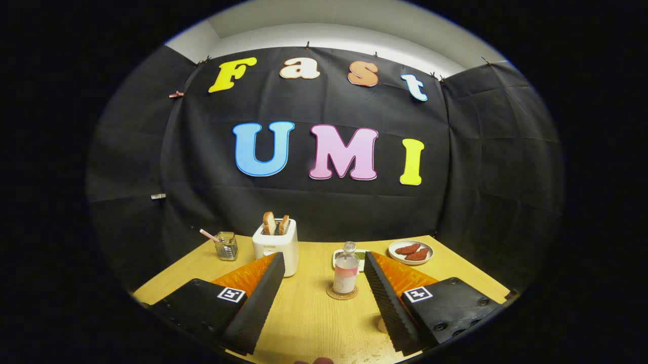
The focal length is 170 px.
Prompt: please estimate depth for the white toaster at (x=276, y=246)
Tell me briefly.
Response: About 41.4 centimeters.

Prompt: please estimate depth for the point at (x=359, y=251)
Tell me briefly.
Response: About 66.2 centimeters.

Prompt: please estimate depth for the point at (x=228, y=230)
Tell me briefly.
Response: About 74.1 centimeters.

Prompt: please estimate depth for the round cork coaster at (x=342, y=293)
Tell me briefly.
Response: About 37.2 centimeters.

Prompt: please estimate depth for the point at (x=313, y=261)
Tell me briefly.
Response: About 54.7 centimeters.

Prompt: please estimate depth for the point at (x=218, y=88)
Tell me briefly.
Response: About 63.5 centimeters.

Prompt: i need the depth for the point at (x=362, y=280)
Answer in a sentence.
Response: I'd estimate 44.5 centimeters.

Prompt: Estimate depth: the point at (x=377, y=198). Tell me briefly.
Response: Looks like 87.8 centimeters.

